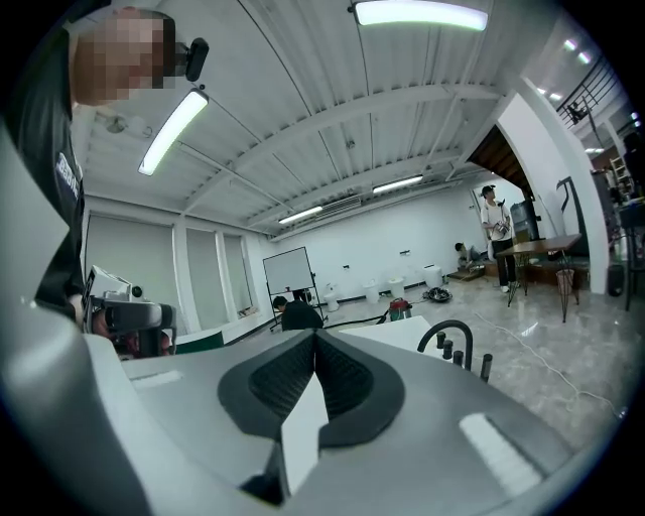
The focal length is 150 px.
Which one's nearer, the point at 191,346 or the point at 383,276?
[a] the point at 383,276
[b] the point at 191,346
b
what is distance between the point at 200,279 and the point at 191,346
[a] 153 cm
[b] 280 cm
a
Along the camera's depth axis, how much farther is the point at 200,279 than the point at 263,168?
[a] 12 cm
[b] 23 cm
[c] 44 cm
c
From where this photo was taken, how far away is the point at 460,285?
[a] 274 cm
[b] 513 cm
a
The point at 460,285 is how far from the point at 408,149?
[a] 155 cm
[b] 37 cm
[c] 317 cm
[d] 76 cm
c
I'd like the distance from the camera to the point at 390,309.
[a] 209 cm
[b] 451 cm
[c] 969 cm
a
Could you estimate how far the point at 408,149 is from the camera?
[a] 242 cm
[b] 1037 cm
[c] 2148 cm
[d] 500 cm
a
